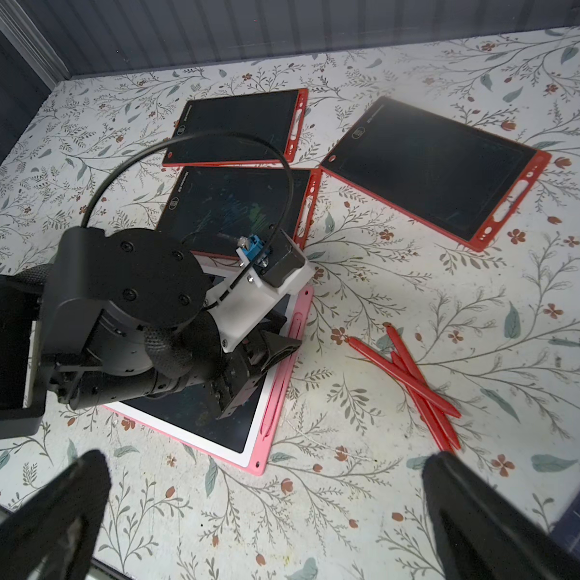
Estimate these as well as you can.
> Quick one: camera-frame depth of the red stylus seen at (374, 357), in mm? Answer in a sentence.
The red stylus seen at (374, 357) appears at a camera distance of 318 millimetres.
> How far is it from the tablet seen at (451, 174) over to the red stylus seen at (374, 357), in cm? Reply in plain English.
Straight-line distance, the tablet seen at (451, 174) to the red stylus seen at (374, 357): 22.9 centimetres.
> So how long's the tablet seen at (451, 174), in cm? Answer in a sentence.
End to end, the tablet seen at (451, 174) spans about 22.1 centimetres.
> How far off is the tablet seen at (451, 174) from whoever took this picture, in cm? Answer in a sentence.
The distance between the lens and the tablet seen at (451, 174) is 38.4 centimetres.
